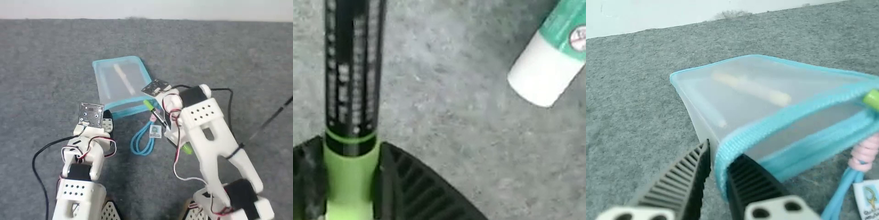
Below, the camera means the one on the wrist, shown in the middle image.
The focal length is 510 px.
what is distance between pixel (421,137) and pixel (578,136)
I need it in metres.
0.065 m
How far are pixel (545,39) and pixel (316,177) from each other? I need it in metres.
0.099 m
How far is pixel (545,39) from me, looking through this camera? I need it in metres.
0.180 m
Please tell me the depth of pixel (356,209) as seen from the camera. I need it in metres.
0.128 m
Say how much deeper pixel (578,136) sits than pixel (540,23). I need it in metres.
0.029 m
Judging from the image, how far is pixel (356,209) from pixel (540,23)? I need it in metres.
0.103 m
